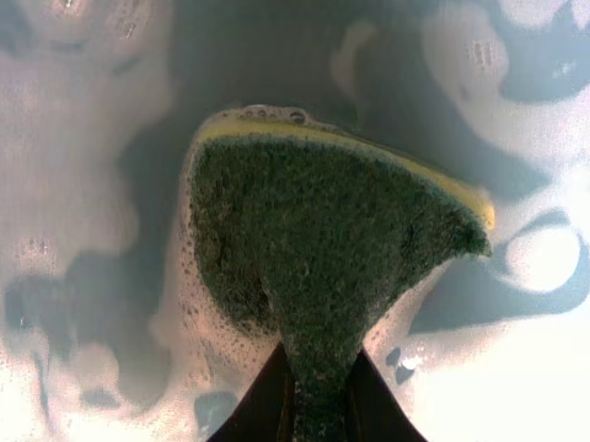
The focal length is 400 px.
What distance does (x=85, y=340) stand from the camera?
0.10 meters

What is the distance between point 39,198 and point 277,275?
0.06 m

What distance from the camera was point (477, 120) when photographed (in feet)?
0.29

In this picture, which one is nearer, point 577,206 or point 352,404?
point 352,404

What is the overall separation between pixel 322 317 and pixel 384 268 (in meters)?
0.01

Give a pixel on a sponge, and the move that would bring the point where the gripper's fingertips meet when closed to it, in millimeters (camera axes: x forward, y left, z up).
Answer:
[328, 233], offset (-18, -2, 31)

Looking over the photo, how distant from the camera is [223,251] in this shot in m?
0.09

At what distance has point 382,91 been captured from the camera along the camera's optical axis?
3.46 inches

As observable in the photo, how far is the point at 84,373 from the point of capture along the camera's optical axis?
0.10 m

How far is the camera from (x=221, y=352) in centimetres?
9.6

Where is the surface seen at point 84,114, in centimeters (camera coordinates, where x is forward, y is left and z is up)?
(9.1, 4.7, 2.4)

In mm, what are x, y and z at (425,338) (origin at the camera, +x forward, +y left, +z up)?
(98, -33, -29)

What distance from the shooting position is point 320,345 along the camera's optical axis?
7.6 centimetres

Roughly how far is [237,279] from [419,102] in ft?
0.19

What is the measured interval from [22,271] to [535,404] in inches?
5.16

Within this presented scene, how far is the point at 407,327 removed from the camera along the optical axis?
0.319 feet
